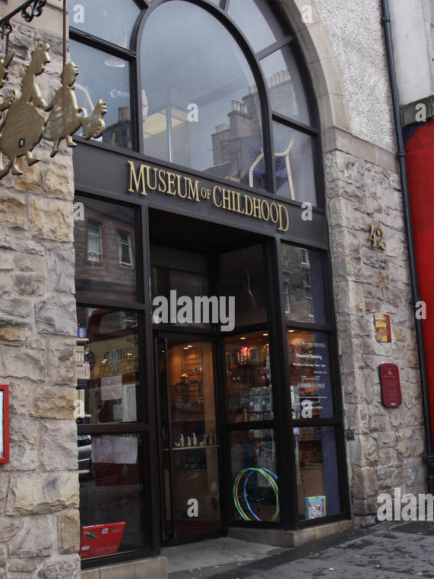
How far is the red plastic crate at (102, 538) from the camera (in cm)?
531.2
